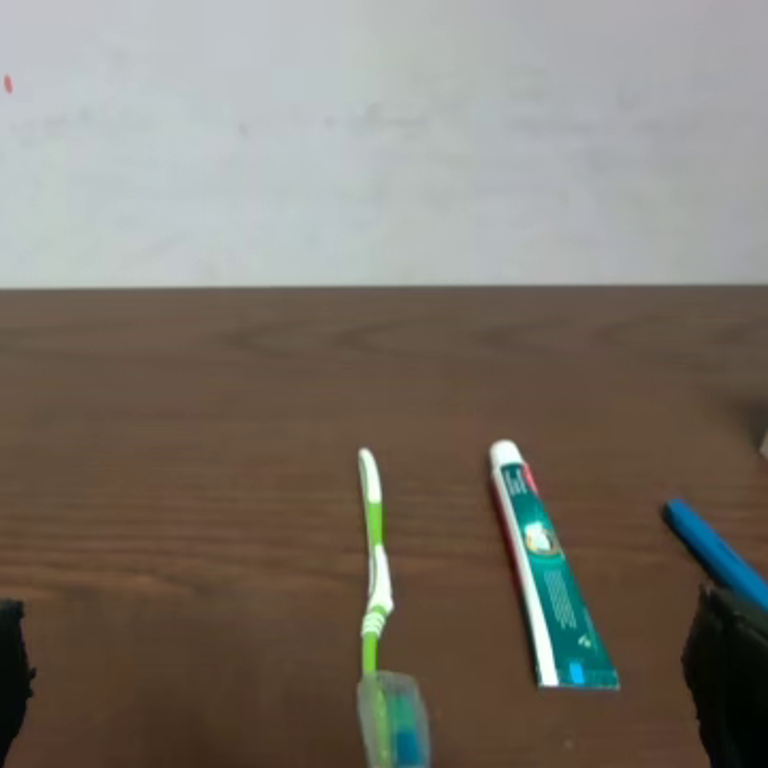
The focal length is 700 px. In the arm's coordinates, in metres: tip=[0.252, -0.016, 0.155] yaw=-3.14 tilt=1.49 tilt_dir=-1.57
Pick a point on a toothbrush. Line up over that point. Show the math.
Toothbrush: pixel (374, 566)
Going straight down, the gripper lands: below the picture
Gap right in the picture ~ 0.023 m
Gap up in the picture ~ 0.173 m
Picture right, in the arm's axes = (cos(yaw), sin(yaw)) = (cos(-3.14), sin(-3.14)) = (-1.000, -0.002)
Picture up, in the arm's axes = (-sin(yaw), cos(yaw)) = (0.002, -1.000)
Move = gap right * picture right + gap up * picture up = 0.023 * (-1.000, -0.002) + 0.173 * (0.002, -1.000) = (-0.023, -0.173) m
Goal = tip + move = (0.252, -0.016) + (-0.023, -0.173) = (0.229, -0.189) m
Length of the move = sqrt((-0.023)**2 + (-0.173)**2) = 0.175 m
Lined up before moving (within 0.02 m)? 0.175 >= 0.02, so no
